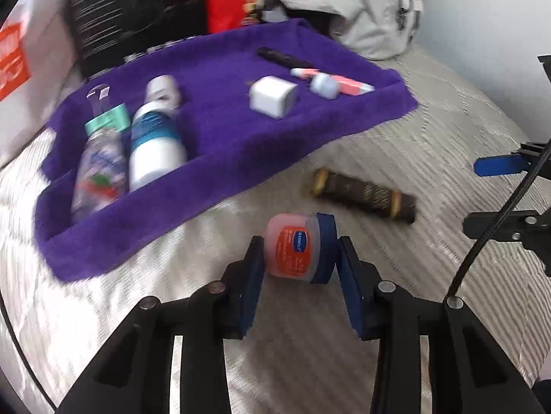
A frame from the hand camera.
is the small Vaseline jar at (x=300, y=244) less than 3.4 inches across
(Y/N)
Y.

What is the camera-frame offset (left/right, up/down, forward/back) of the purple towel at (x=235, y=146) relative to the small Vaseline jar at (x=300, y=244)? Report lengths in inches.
Left 1.5 inches; up 2.0 inches; forward 0.9 inches.

